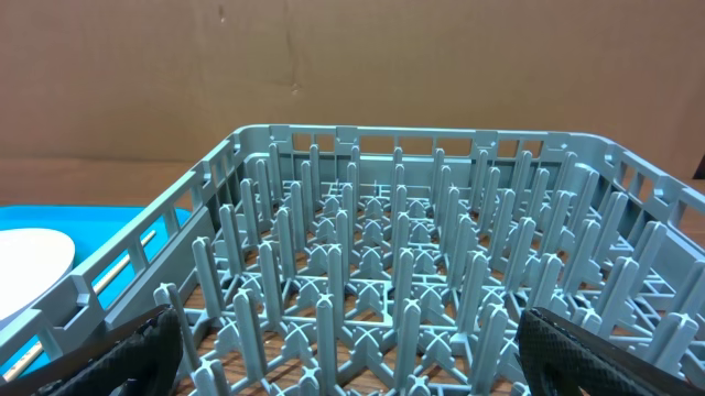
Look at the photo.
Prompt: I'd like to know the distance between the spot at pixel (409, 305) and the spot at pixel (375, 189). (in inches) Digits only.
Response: 11.5

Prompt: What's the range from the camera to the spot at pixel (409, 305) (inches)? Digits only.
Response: 8.3

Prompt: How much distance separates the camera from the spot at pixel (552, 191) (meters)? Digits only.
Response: 0.477

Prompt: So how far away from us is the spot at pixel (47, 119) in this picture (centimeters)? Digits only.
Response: 63.0

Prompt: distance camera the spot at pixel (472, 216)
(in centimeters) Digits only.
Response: 47.5

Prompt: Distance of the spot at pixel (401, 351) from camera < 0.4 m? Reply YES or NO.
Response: YES.

